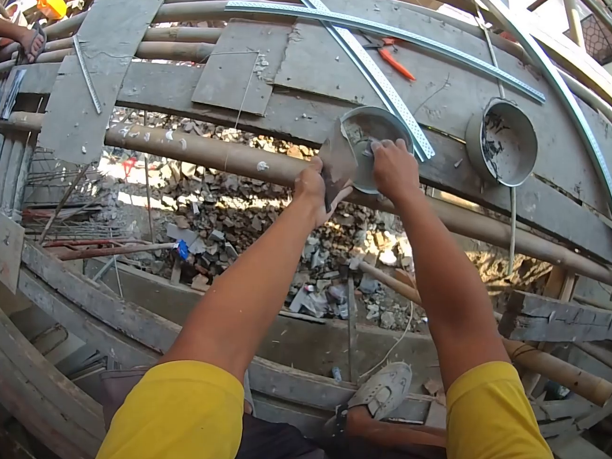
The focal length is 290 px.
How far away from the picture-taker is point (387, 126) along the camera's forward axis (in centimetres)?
57.9

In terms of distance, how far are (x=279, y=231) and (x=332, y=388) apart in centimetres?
43.8

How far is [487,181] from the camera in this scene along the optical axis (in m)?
0.58

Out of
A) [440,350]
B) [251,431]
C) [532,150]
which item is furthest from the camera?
[532,150]

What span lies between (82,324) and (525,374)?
1.35 m

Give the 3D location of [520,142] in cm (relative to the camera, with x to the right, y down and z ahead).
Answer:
(54.5, -21.6, 56.2)

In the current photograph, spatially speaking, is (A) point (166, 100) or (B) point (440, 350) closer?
(B) point (440, 350)

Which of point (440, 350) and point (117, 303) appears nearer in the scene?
point (440, 350)

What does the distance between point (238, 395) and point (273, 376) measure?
0.43 m

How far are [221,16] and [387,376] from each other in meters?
0.97

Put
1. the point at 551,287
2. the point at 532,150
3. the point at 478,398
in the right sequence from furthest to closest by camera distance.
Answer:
1. the point at 551,287
2. the point at 532,150
3. the point at 478,398

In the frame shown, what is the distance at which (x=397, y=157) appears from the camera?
46.4 cm

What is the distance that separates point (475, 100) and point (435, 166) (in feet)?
0.69

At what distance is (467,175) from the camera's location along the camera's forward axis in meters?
0.58

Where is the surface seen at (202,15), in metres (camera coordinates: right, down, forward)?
(-0.266, -0.548, 0.559)

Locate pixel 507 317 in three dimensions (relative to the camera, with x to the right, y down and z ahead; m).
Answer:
(0.506, 0.226, 0.576)

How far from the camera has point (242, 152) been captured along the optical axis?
1.933ft

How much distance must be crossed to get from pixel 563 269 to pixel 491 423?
0.80 metres

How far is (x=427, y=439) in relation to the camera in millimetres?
289

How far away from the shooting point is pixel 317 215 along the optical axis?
1.420ft

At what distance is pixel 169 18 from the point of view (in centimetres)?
56.3

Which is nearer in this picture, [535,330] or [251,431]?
[251,431]

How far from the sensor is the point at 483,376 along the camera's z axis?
0.686 ft
